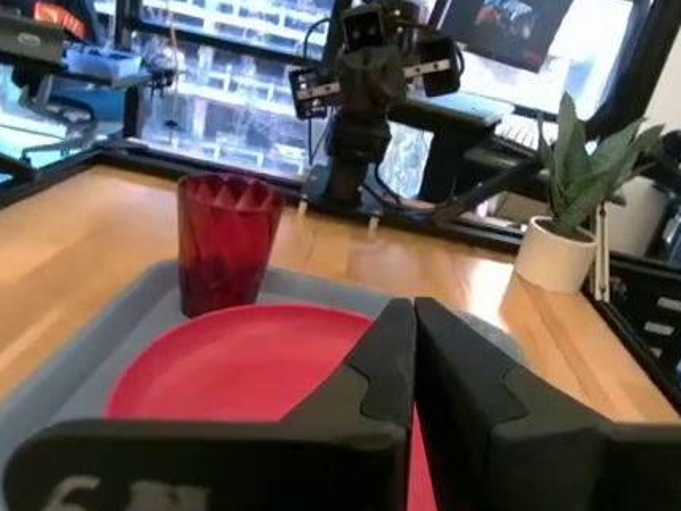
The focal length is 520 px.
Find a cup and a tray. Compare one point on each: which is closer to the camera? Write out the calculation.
Cup: at (219, 276), depth ≈ 43.6 cm
Tray: at (64, 391), depth ≈ 33.2 cm
Compare the depths: 33.2 < 43.6
Answer: tray
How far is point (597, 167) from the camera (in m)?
0.67
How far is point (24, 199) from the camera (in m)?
0.60
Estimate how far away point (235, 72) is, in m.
3.28
